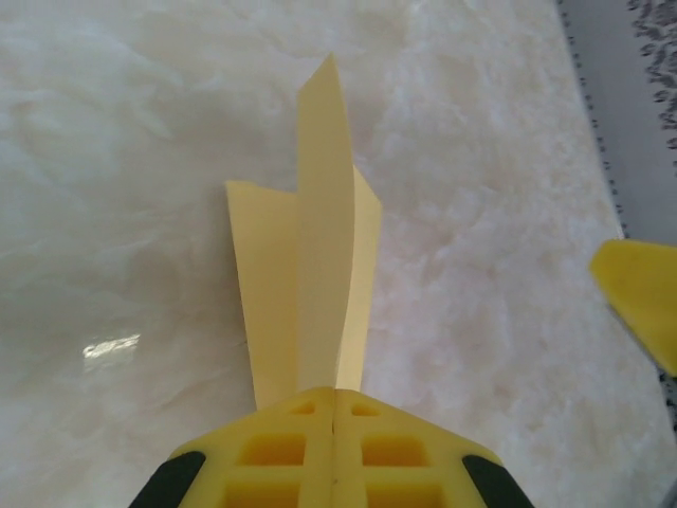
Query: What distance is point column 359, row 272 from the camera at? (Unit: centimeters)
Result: 11.6
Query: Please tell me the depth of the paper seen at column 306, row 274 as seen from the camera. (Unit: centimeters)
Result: 10.8
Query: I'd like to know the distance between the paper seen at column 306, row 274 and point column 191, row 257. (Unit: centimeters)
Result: 9.3
